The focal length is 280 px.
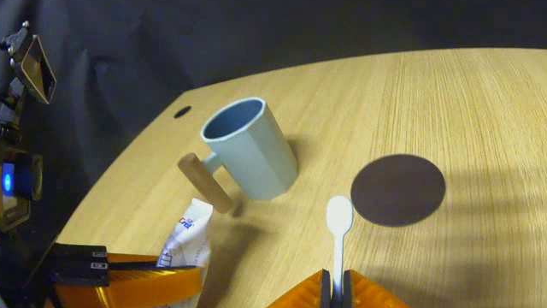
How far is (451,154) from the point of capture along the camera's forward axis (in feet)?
0.831

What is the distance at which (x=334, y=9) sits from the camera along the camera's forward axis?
0.443 metres

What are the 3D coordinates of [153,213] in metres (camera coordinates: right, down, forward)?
(-0.201, 0.106, 0.411)

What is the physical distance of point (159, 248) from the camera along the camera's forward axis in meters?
0.342

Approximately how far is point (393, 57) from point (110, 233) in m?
0.660

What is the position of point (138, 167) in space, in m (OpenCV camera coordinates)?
(-0.313, 0.032, 0.572)

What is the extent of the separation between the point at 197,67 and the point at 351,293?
72.5 cm

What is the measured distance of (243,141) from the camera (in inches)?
10.59

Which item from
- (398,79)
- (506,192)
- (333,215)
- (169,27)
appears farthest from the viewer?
(169,27)

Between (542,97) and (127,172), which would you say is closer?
(542,97)

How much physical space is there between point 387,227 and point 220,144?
0.601ft

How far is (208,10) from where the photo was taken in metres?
0.543

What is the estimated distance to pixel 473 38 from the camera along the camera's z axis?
1.189 feet

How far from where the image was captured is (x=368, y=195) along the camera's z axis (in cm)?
26.3

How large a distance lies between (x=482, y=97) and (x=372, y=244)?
28.0 cm

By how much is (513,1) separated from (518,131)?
0.289 meters

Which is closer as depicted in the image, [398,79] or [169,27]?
[398,79]

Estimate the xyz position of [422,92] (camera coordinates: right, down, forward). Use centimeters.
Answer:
(21.9, -10.7, 35.7)

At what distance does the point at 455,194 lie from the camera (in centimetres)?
21.6

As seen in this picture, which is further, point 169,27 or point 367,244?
point 169,27

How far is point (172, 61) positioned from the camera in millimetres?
700

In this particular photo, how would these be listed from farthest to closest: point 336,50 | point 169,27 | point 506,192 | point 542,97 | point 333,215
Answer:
point 169,27, point 336,50, point 542,97, point 506,192, point 333,215

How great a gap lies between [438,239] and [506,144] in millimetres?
156
